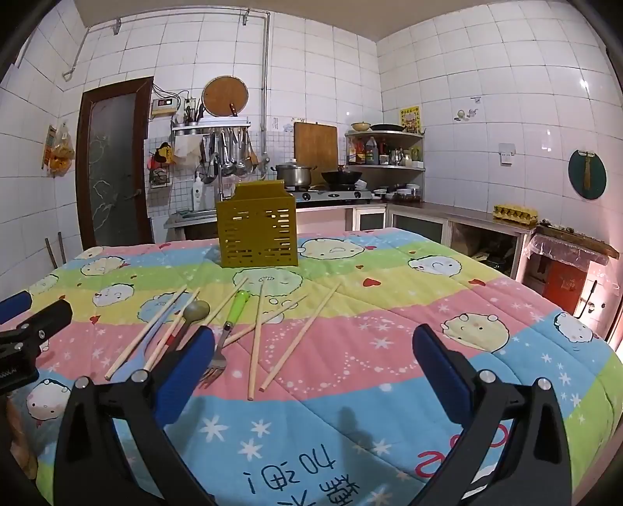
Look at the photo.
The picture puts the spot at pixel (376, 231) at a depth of 0.66 meters.
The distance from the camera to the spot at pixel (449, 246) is 1.33 meters.
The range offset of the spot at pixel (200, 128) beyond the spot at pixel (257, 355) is 1.19 meters.
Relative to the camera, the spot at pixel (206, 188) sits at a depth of 1.60 meters.
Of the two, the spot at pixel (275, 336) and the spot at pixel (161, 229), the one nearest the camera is the spot at pixel (275, 336).
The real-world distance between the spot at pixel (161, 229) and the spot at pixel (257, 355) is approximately 1.72 meters.
